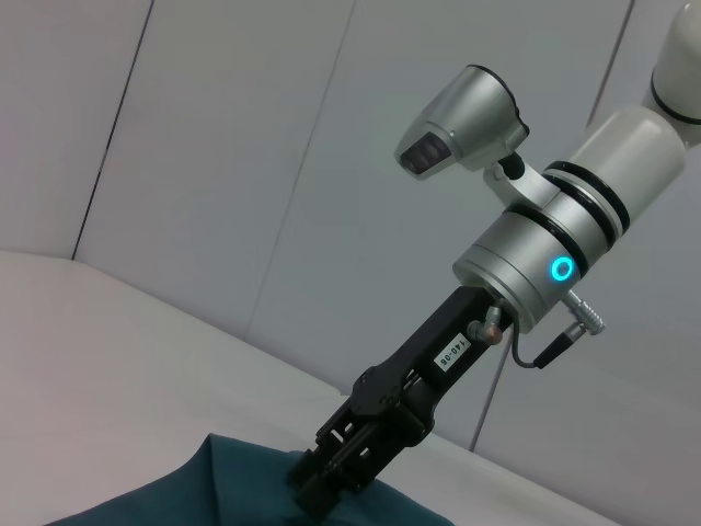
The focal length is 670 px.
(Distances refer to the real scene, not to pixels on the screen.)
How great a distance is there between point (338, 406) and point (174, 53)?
68.5 cm

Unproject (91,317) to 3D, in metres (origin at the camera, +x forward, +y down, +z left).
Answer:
(0.875, 0.065, 0.327)

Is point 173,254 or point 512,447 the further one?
point 173,254

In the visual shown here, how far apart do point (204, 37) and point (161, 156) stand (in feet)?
0.697

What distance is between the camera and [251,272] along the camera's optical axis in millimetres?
1062

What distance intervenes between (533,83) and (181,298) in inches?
25.30

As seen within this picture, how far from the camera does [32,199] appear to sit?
1110mm

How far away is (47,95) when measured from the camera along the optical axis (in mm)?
1073

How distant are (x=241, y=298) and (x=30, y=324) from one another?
1.196 ft

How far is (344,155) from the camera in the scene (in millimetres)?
1006

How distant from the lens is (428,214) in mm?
938

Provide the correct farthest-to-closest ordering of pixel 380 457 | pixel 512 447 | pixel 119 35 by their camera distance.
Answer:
pixel 119 35, pixel 512 447, pixel 380 457

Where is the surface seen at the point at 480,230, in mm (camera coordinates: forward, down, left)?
(903, -50, -185)

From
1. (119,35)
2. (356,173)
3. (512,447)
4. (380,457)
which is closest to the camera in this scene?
(380,457)

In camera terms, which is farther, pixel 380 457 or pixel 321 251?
pixel 321 251

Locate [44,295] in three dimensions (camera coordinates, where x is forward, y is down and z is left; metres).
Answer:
(0.908, 0.038, 0.403)

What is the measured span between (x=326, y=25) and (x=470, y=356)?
2.438ft

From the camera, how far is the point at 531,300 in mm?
436

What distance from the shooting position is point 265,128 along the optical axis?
3.515 feet

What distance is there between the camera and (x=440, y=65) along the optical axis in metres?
0.948

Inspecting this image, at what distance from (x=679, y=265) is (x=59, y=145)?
3.108ft

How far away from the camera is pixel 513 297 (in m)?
0.433

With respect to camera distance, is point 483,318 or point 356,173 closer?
point 483,318
